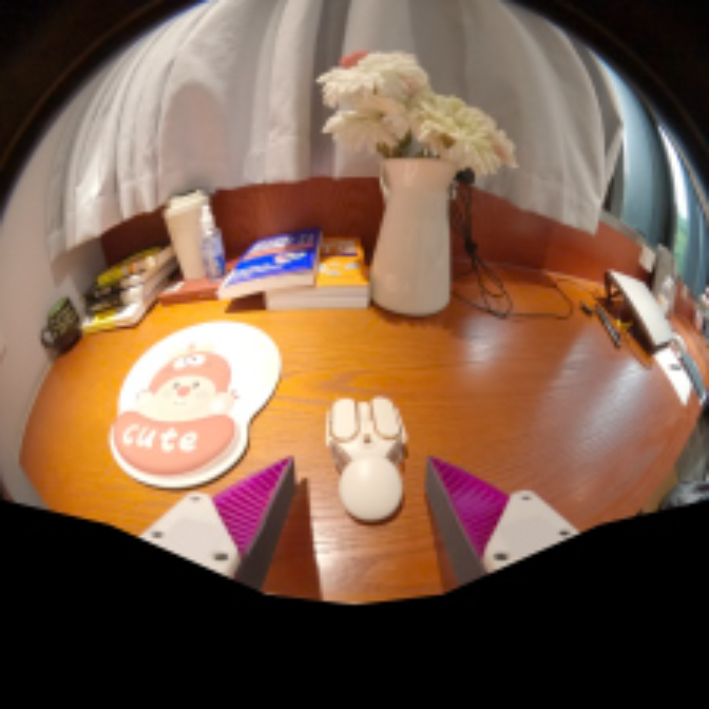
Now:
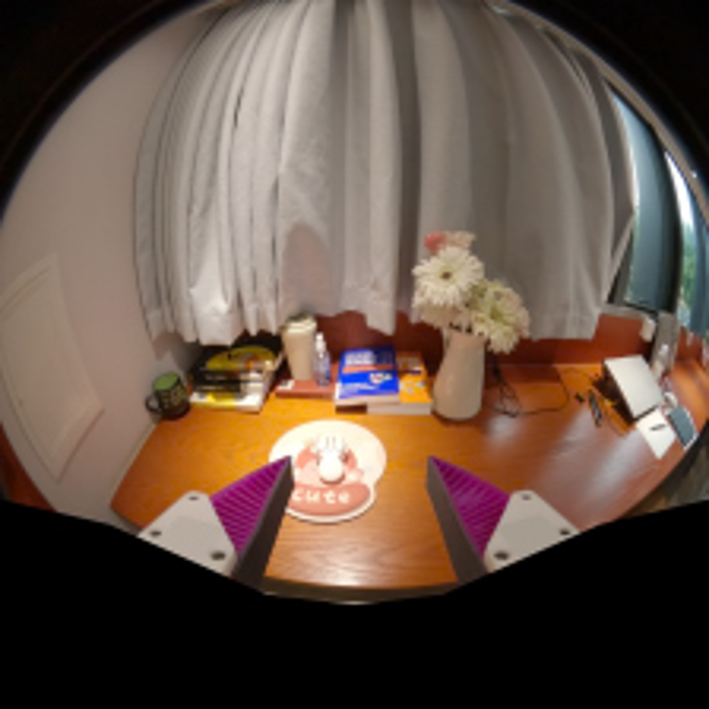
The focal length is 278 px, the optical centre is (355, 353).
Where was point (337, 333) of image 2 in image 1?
[244, 219]
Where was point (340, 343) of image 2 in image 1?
[249, 231]
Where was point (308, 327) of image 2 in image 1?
[194, 200]
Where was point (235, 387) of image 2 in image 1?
[117, 299]
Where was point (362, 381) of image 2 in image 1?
[263, 264]
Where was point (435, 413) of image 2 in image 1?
[375, 304]
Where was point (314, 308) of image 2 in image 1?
[209, 183]
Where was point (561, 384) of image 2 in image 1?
[560, 293]
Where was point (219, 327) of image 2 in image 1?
[90, 216]
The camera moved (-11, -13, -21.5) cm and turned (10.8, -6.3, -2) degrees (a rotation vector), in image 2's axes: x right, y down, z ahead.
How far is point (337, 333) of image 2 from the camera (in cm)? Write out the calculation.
Same point in image 1: (244, 219)
Lens distortion: too large to triangulate
Depth ~ 76.5 cm
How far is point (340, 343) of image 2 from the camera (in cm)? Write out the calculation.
Same point in image 1: (249, 231)
Lens distortion: too large to triangulate
Depth ~ 77.9 cm
